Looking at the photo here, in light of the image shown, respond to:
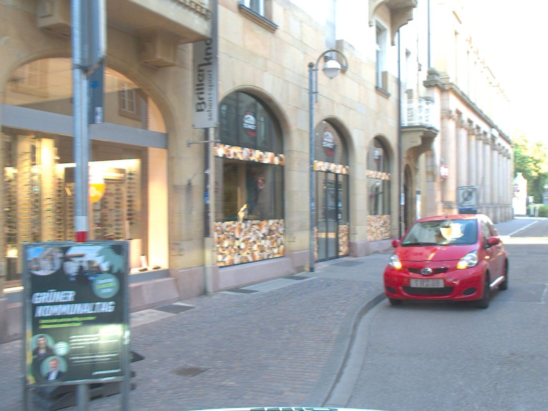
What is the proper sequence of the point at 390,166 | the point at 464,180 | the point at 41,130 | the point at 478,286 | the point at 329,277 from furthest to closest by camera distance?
1. the point at 464,180
2. the point at 390,166
3. the point at 329,277
4. the point at 478,286
5. the point at 41,130

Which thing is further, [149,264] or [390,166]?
[390,166]

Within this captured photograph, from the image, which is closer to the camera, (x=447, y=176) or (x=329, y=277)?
(x=329, y=277)

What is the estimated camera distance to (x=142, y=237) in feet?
32.1

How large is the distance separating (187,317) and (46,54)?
3.75 m

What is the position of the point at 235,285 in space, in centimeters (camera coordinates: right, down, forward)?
(-72, 141, 1017)

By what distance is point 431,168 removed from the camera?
88.8 feet

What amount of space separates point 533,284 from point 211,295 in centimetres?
664

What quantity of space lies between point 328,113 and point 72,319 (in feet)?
37.2

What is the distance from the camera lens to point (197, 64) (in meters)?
9.03

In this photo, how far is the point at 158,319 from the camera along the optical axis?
7596mm

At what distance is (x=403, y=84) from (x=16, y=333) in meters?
17.3

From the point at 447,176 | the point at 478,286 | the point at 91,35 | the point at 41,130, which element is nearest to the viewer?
the point at 91,35

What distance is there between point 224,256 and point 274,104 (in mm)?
3450

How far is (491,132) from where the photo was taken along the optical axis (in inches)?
1618

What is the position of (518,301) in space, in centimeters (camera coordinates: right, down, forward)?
(409, 153, 934)

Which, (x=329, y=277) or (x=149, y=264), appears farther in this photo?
(x=329, y=277)

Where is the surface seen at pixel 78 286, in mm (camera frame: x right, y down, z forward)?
(-1285, 507, 3617)

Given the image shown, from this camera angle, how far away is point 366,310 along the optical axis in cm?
839

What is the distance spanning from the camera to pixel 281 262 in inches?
469

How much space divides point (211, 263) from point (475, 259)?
4285 millimetres

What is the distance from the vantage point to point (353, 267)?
1373 cm

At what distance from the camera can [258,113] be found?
1363cm
